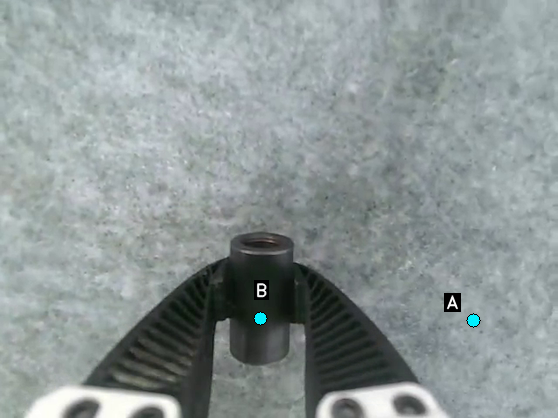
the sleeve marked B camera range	11.4 centimeters
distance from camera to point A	14.7 centimeters
